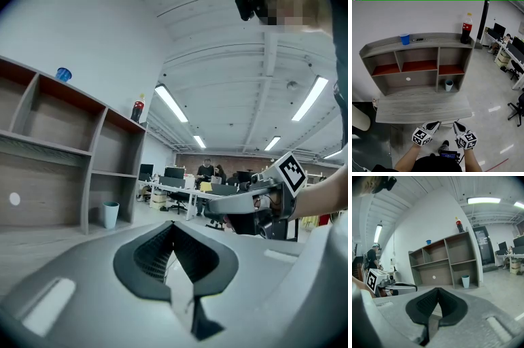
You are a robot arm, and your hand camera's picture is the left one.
From the cup located at x=110, y=214, how far is the spot at x=262, y=153? Use centimeters. Roughly 554 cm.
Give me the range from the camera to the cup located at x=110, y=214. Use centimeters. Roughly 43 cm.
hey which is further back, the spot at x=262, y=153 or the spot at x=160, y=202 The spot at x=262, y=153.
Along the viewing direction, how far away is the spot at x=97, y=98? Use centimeters. Roughly 38 cm.
What depth would a depth sensor at the camera report for the spot at x=198, y=208? Use centimeters. Roughly 292 cm.
What's the range from the camera to the spot at x=90, y=225? Use centimeters. Roughly 39 cm.
How far from the camera would you say the spot at x=257, y=174 is? Use centimeters. Roughly 19 cm.
Give the depth of the spot at x=181, y=102 relative to the camera. Use centimeters. Roughly 226 cm.
